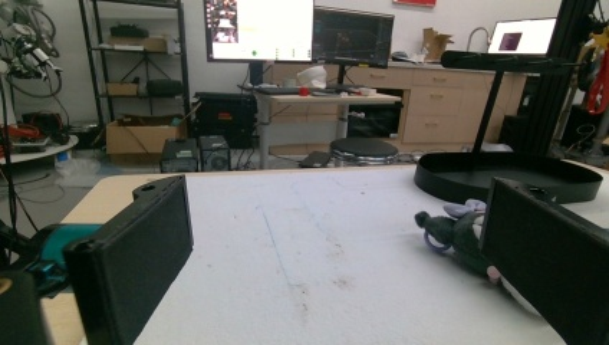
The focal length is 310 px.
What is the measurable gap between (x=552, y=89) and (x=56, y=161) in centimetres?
290.7

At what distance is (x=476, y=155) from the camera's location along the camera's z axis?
1.776ft

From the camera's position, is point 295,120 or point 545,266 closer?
point 545,266

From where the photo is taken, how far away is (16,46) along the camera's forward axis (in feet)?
6.728

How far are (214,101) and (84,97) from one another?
113.0cm

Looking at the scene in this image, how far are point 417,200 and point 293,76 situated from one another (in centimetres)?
206.1

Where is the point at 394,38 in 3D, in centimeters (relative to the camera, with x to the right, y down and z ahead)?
(92.9, -139.2, 322.8)

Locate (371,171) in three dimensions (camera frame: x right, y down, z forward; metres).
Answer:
(0.111, -0.001, 0.522)

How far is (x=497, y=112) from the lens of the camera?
3197 mm

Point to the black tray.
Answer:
(503, 176)

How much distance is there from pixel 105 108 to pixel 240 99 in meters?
1.235

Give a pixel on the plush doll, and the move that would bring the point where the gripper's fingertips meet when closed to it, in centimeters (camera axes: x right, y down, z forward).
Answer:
(450, 230), offset (12.4, 4.6, 17.2)

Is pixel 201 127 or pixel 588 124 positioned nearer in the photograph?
pixel 201 127

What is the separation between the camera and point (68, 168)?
2.129 m

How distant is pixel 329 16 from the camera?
1865mm

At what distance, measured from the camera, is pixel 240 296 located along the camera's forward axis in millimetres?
234

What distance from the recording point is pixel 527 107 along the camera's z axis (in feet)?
10.662

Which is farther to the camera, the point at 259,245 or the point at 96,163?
the point at 96,163

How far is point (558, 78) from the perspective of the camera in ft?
4.130
